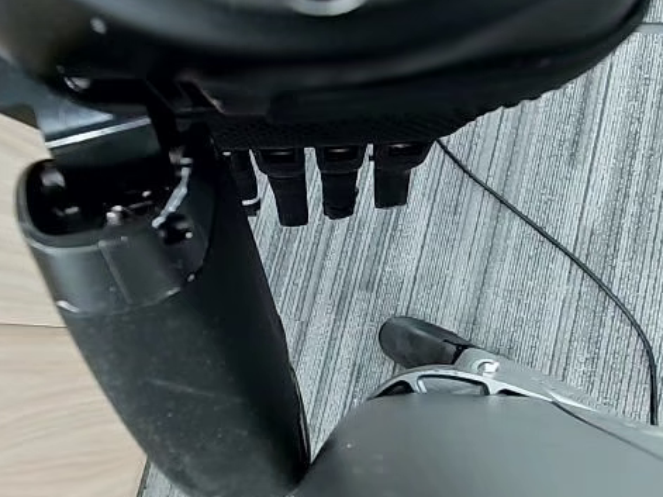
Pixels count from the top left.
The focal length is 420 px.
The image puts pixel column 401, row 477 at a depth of 0.10 metres.
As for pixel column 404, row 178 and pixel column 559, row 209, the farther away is pixel column 559, row 209.
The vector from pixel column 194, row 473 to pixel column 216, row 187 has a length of 0.06 metres.
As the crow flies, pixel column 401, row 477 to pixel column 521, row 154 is 0.61 metres.
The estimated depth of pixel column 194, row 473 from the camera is 0.08 metres.
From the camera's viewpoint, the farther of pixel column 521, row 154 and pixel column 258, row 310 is pixel column 521, row 154.
